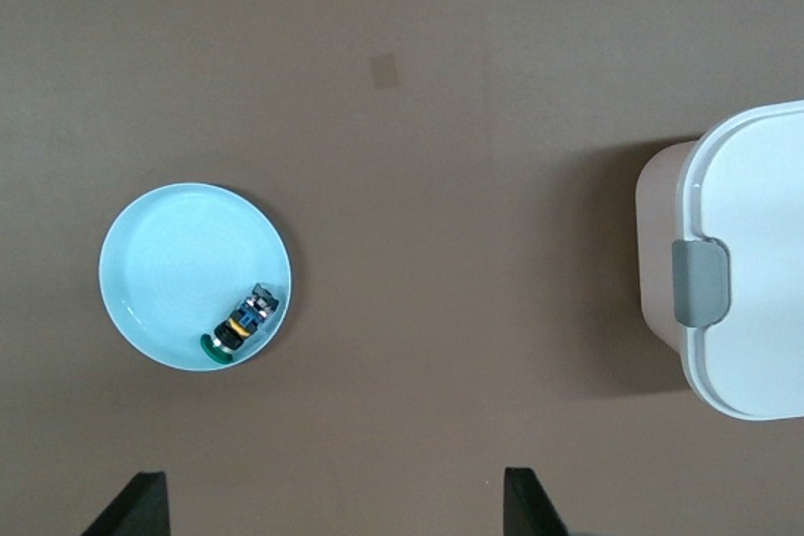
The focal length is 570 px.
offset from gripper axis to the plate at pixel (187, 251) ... left by 176 mm / up by 40 mm
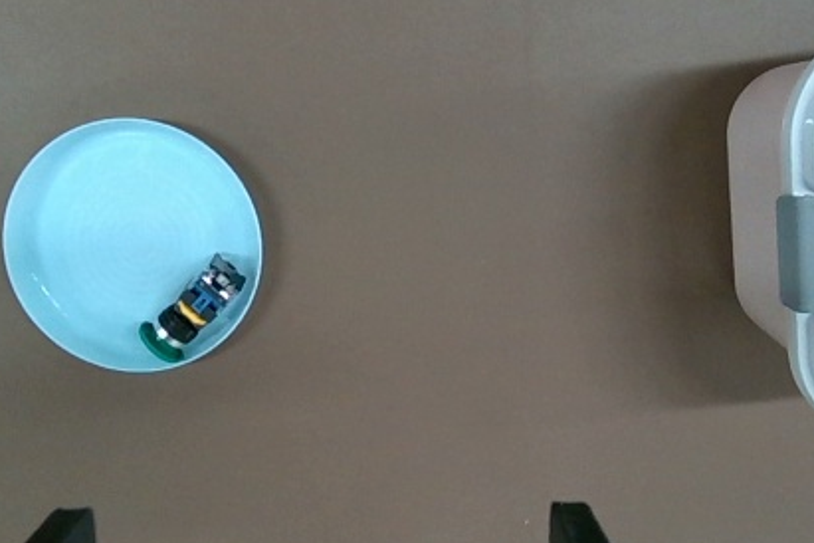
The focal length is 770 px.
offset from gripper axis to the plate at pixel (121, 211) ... left by 176 mm / up by 40 mm
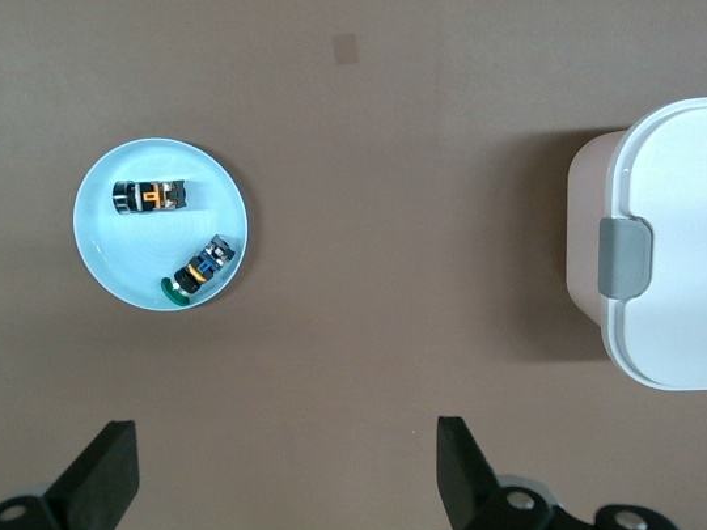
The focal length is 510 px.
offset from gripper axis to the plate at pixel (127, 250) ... left by 205 mm / up by 12 mm
